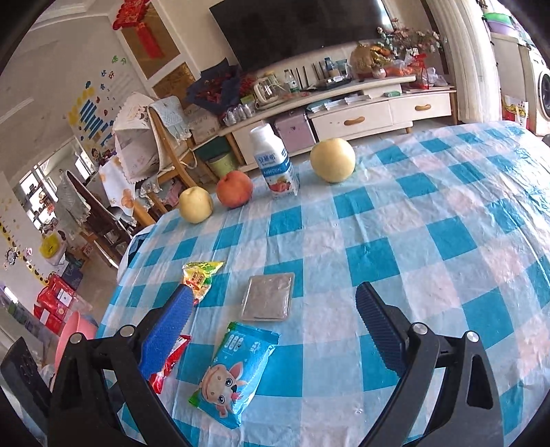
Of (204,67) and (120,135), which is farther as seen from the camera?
(204,67)

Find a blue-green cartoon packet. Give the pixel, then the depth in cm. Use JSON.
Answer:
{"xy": [235, 373], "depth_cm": 16.5}

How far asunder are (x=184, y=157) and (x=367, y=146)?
4.769ft

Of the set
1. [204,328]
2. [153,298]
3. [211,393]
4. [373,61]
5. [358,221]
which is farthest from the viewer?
[373,61]

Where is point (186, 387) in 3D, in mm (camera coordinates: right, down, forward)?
(-111, 196, 187)

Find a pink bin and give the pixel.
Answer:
[73,328]

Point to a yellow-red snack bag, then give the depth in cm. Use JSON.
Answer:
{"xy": [199, 277], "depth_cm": 28.5}

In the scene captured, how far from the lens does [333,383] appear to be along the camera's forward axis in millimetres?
148

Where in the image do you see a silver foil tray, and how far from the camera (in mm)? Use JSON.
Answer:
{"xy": [270, 301], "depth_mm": 233}

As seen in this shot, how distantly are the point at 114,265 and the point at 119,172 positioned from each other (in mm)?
1143

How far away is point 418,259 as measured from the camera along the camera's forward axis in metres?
0.198

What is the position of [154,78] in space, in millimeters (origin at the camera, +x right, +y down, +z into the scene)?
(-1089, -1324, 1294)

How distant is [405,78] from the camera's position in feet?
3.052

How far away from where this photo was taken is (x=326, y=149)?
12.82 inches

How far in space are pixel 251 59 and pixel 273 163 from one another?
1416mm

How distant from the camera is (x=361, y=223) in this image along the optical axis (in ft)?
0.896

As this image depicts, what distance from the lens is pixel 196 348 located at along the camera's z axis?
0.752 ft

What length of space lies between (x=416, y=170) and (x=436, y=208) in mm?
104

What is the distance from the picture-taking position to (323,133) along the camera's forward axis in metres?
1.305

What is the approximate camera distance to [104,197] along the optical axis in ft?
3.859

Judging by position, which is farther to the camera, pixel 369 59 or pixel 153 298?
pixel 369 59

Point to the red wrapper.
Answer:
[168, 364]
